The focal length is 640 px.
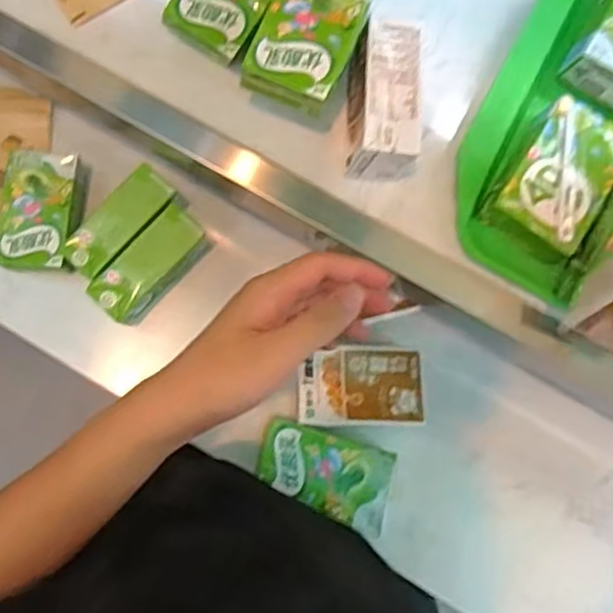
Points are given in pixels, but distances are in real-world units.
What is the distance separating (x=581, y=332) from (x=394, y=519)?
0.273 m

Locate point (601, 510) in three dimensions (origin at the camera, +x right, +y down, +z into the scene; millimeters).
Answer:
(250, 169, 639)

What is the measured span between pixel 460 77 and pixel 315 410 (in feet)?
0.994

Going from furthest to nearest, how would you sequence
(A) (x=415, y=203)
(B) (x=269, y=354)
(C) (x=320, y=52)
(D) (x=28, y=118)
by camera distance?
1. (D) (x=28, y=118)
2. (A) (x=415, y=203)
3. (C) (x=320, y=52)
4. (B) (x=269, y=354)

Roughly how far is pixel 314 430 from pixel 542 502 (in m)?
0.222

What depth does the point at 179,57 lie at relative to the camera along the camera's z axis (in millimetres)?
501

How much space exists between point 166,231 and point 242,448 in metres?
0.203

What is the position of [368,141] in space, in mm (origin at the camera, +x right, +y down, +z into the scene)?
(42, -119, 449)

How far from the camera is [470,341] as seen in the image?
625 mm

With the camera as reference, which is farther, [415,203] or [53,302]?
[53,302]

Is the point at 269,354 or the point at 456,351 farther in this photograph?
the point at 456,351

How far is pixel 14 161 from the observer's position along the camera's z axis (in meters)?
0.545

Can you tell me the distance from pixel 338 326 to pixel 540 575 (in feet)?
1.300

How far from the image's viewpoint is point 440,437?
625 millimetres

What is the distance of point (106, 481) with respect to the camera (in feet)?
1.151

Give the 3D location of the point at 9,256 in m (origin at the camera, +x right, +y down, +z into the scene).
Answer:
(-0.266, -0.045, 0.543)

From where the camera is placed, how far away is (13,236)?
0.543 metres

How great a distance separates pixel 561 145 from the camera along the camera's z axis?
48.9 centimetres

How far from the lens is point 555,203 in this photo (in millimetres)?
487

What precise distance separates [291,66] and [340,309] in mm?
186

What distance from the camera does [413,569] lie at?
615mm

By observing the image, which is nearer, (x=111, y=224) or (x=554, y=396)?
(x=111, y=224)

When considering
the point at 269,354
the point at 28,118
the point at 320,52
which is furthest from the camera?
the point at 28,118
